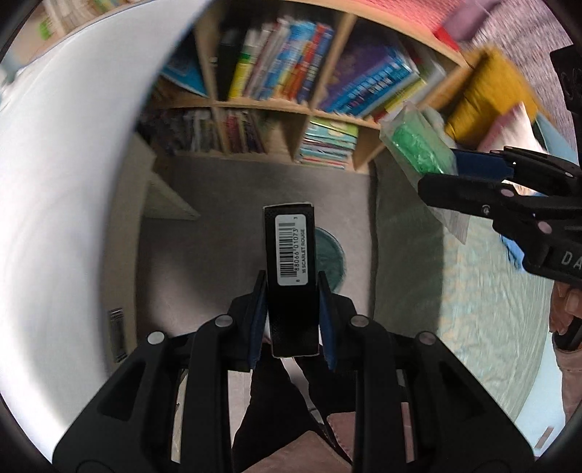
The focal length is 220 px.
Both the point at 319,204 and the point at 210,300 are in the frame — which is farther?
the point at 319,204

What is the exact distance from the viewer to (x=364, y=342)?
0.067 metres

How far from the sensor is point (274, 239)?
104 millimetres

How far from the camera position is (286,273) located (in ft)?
0.346

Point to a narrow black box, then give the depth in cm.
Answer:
(291,277), 10.6 cm

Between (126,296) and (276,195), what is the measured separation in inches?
29.16

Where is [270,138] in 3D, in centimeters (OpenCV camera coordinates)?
(-9.5, -40.7, 94.8)

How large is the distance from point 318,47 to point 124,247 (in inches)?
20.90

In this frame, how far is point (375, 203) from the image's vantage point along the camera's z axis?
98.2cm

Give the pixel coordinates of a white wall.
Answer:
[66,182]

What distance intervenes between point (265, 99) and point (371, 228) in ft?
2.262

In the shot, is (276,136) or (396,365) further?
(276,136)

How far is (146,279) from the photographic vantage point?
0.791 meters

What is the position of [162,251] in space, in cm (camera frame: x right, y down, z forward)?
(-54.2, 9.8, 82.2)

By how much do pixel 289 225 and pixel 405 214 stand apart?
0.727 meters

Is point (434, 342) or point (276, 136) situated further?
point (276, 136)

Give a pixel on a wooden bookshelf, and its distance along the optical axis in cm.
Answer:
(276,106), 56.8 cm

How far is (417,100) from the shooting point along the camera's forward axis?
18.88 inches

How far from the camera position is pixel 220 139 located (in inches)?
30.11

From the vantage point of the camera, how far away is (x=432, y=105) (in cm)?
58.5
